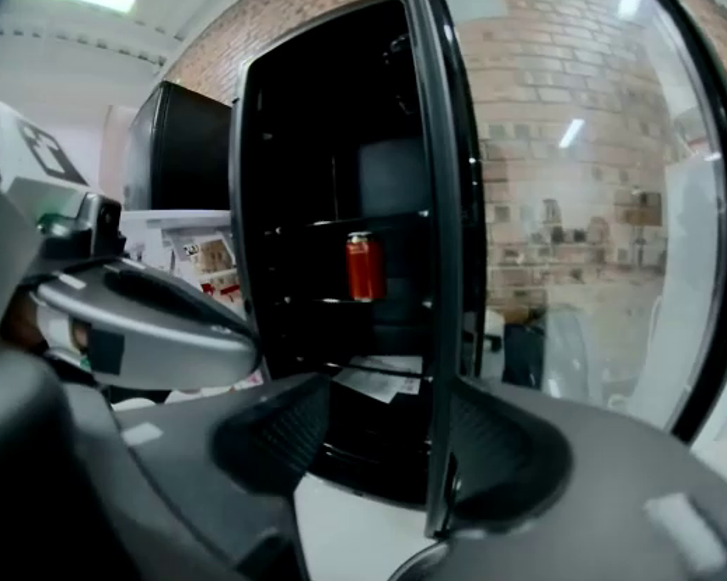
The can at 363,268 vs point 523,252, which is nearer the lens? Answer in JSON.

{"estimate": "can at 363,268"}

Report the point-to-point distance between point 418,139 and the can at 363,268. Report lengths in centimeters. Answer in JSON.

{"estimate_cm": 39.5}

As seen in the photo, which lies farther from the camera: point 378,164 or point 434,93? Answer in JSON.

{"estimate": "point 378,164"}

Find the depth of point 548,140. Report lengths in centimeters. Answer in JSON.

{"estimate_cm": 37.0}

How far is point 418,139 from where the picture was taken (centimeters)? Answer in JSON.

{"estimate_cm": 45.7}

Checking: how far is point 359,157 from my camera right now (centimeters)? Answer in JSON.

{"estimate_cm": 53.2}

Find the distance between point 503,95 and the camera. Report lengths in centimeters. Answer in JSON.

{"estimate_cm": 37.8}

